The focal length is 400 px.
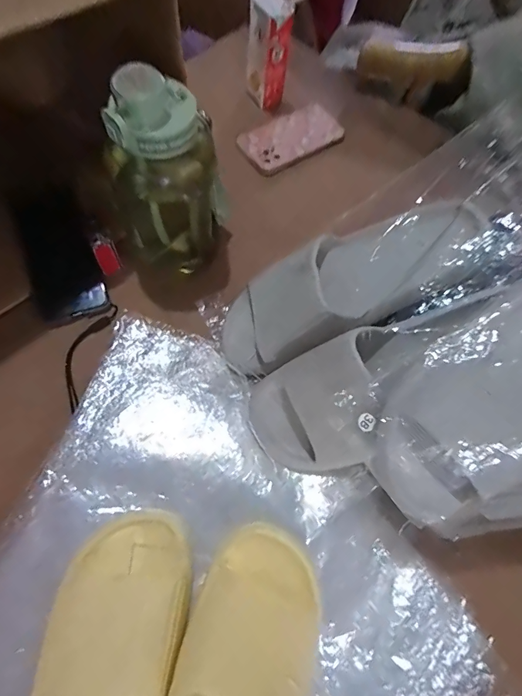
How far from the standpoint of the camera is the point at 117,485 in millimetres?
380

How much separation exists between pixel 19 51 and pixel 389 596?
0.725 metres

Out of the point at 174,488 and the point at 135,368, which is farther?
the point at 135,368

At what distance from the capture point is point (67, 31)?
50.6 cm

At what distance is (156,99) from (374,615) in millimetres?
491

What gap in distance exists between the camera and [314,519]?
1.250 ft

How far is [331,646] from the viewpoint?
342 millimetres

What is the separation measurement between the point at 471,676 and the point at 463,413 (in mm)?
228

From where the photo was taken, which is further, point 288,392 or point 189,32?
point 189,32

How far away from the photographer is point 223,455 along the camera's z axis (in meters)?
0.397

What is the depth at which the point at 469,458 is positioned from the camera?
11.42 inches

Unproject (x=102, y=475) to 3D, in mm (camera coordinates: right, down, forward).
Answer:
(-153, 123, 382)

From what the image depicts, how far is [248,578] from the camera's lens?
34.3 cm

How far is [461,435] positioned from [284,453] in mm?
168

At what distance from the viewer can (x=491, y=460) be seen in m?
0.282

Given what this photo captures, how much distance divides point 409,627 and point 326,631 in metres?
0.074

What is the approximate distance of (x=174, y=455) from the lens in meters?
0.393

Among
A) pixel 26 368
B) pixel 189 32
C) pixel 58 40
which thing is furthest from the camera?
pixel 189 32

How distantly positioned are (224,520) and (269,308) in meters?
0.217

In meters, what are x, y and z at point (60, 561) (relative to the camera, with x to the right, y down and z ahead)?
(-0.178, 0.189, 0.350)

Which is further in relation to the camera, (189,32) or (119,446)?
(189,32)

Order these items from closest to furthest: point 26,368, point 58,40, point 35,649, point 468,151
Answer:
1. point 35,649
2. point 468,151
3. point 26,368
4. point 58,40

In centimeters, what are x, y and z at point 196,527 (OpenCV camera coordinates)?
(-6.0, 16.9, 37.2)
